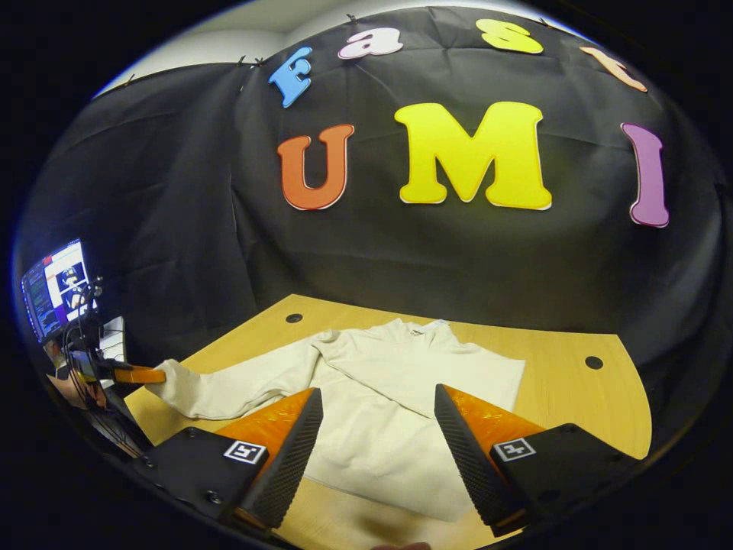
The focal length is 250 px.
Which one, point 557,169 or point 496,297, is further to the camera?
point 496,297

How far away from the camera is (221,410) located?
14.19 inches

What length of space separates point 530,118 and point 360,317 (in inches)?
30.57

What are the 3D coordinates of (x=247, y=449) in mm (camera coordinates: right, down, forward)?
(-48, 77, 64)

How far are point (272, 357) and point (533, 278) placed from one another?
0.679 m

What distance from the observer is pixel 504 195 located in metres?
0.456

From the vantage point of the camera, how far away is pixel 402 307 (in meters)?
0.726

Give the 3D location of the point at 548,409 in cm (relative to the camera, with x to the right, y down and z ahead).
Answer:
(33.4, 28.1, 29.2)

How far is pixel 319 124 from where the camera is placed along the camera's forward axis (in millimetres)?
624

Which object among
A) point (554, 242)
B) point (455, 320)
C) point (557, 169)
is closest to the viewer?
point (557, 169)

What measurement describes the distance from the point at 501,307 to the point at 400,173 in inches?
18.68

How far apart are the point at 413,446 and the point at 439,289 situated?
456 mm

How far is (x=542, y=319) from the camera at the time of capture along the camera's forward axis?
52.6 centimetres

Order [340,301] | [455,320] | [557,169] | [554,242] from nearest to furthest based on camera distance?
[557,169] < [554,242] < [455,320] < [340,301]

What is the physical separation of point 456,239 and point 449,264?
0.255 ft

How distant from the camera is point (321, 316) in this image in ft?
2.491

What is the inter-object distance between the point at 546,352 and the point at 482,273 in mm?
288

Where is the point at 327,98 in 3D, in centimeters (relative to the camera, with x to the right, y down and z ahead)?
(-13.2, -63.7, 57.7)

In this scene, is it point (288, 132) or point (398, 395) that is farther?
point (288, 132)

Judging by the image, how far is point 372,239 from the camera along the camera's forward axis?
26.70 inches

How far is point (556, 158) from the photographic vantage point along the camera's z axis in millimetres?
359

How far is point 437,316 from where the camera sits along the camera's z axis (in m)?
0.680

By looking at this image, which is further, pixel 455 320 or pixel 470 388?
pixel 455 320
